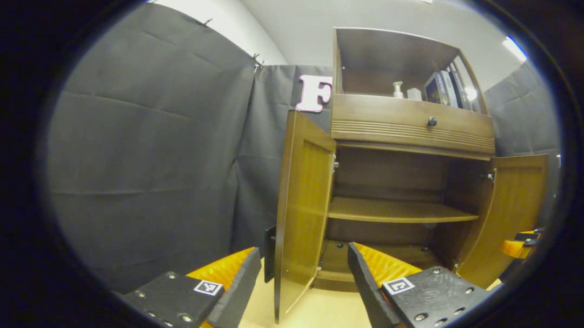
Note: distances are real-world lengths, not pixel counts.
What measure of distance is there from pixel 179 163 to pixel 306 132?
762 mm

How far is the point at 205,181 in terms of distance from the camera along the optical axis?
890mm

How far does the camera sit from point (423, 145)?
0.412 m

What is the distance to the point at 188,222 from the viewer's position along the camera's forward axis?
0.768 meters

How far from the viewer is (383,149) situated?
468 mm

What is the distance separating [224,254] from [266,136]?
0.975 metres

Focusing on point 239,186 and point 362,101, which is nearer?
point 362,101

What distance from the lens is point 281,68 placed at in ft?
4.033

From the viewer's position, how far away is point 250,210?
3.658 feet

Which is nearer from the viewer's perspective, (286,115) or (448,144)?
(448,144)

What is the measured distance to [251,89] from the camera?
123.7 centimetres

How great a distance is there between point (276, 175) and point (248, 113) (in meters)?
0.549

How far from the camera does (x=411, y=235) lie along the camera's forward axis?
0.724 meters

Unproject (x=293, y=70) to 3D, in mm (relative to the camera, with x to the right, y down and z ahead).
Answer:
(4, -858, 1212)

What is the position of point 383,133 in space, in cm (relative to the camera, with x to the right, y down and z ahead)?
(27.3, -10.5, 45.7)

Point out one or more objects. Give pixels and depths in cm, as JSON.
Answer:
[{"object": "pump bottle", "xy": [398, 91], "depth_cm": 59.6}, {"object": "brown wooden shoe cabinet", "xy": [411, 127], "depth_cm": 42.8}]

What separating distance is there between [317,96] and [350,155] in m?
0.616
